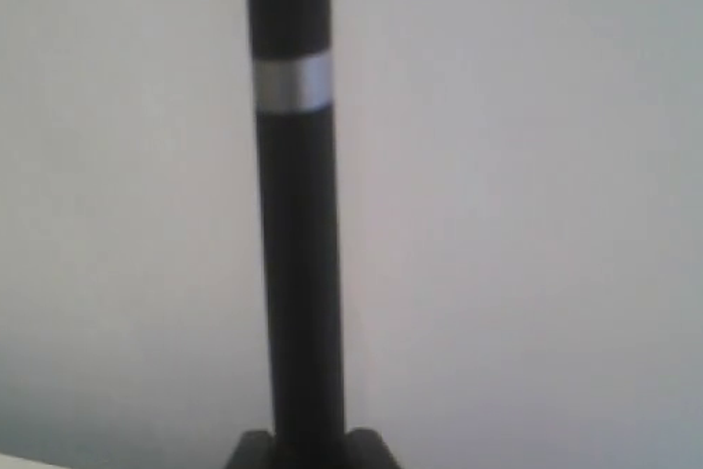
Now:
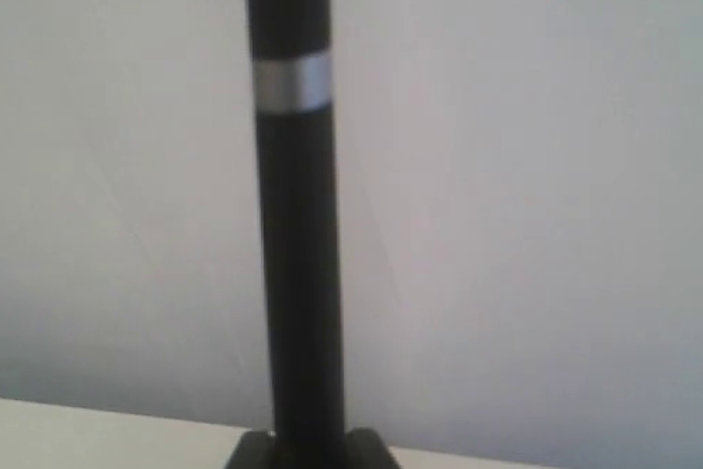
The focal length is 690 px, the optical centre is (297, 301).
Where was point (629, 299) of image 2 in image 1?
[566, 411]
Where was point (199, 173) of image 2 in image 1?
[189, 258]
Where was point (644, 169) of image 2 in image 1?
[583, 306]
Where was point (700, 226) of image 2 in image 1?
[628, 358]
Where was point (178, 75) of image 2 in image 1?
[178, 174]
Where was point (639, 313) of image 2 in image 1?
[574, 424]
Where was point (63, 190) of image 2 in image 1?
[55, 256]
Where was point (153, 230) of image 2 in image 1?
[139, 302]
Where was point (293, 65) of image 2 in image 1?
moved
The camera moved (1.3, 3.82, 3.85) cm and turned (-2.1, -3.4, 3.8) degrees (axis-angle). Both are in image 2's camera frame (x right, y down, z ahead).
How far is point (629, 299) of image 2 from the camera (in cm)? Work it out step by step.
Same point in image 1: (566, 411)
Lens distortion: small
With the camera's turn undone = (566, 411) rotated by (2.1, 3.4, -3.8) degrees = (619, 368)
Parallax in y = 368 - 299 = 69 px
Pixels from centre = 368 - 301 = 67 px
Depth = (focal length × move down - pixels from centre × move ahead) / parallax = (690 × 3.82 - 67 × 3.85) / 69 = (2635.8 - 257.95) / 69 = 2377.85 / 69 = 34.5 cm
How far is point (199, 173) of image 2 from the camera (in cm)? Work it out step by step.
Same point in image 1: (189, 258)
Lens distortion: small
With the camera's turn undone = (189, 258) rotated by (2.1, 3.4, -3.8) degrees = (227, 239)
Parallax in y = 239 - 173 = 66 px
Pixels from centre = 239 - 301 = -62 px
Depth = (focal length × move down - pixels from centre × move ahead) / parallax = (690 × 3.82 - (-62) × 3.85) / 66 = (2635.8 - (-238.7)) / 66 = 2874.5 / 66 = 43.6 cm
